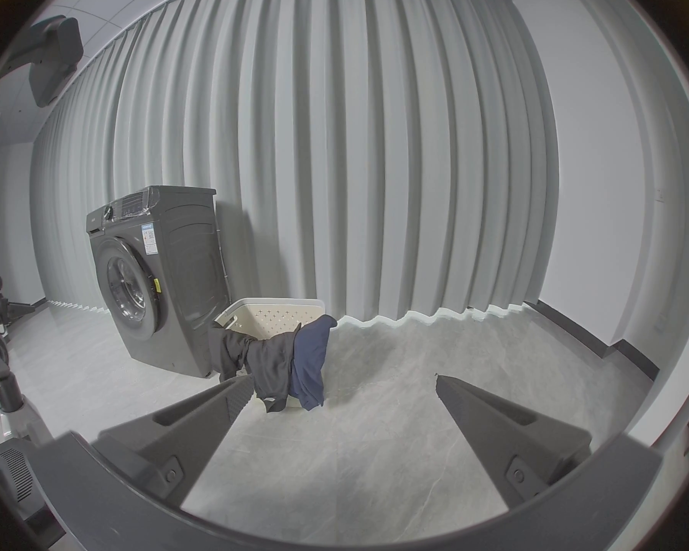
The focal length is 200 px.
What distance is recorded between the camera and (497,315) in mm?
1240

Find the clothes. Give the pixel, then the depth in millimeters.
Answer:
(272, 358), 518 millimeters

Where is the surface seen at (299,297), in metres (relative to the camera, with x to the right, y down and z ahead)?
(-0.265, 0.128, 1.163)

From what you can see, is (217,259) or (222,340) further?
(217,259)

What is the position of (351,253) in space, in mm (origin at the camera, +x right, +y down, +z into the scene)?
(40, -129, 1142)

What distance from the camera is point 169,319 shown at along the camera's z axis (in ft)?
2.05

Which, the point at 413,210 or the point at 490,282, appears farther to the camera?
the point at 490,282

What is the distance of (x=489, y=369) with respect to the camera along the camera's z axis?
775 mm

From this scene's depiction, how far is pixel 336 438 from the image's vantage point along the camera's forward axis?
21.48 inches

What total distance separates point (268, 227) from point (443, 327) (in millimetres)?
1207

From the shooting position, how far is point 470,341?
0.99m

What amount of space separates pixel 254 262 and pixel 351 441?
1.00 meters

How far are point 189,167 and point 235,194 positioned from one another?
1.140 feet

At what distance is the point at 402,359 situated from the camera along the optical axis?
91.2 cm

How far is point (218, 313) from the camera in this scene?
89.9 centimetres

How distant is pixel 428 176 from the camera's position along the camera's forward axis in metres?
1.01

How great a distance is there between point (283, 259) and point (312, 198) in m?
0.39

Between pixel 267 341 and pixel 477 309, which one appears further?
pixel 477 309
